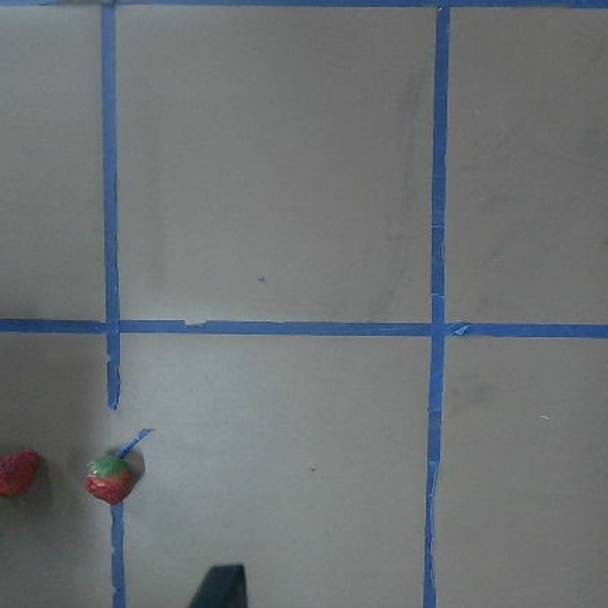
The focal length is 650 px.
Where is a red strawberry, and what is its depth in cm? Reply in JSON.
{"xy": [10, 476], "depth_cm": 47.5}
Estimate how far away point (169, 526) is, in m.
0.51
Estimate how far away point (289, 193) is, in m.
0.49
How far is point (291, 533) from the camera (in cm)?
50.6
